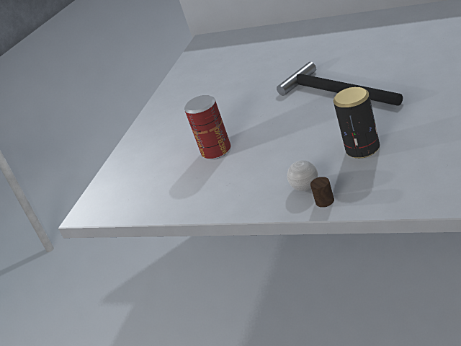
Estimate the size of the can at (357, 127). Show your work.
Actual size ≈ 13.4 cm
Opposite edges: (349, 87), (364, 157)
Size in the image = √((364 − 349)² + (157 − 87)²) = 72 px
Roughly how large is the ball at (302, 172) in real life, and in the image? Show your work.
Actual size ≈ 5.4 cm
Opposite edges: (294, 187), (309, 162)
Size in the image = √((309 − 294)² + (187 − 162)²) = 29 px
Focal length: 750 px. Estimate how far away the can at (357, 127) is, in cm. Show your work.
Distance = focal length × actual size / size in the image = 750 × 13.4 / 72 = 139.6 cm
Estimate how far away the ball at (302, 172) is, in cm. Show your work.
Distance = focal length × actual size / size in the image = 750 × 5.4 / 29 = 139.7 cm
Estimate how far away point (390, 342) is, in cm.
182.6
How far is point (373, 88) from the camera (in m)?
1.574
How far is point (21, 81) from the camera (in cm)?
390.5
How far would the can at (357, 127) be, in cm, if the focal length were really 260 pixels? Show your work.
Distance = focal length × actual size / size in the image = 260 × 13.4 / 72 = 48.4 cm
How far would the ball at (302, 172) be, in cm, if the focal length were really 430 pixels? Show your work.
Distance = focal length × actual size / size in the image = 430 × 5.4 / 29 = 80.1 cm
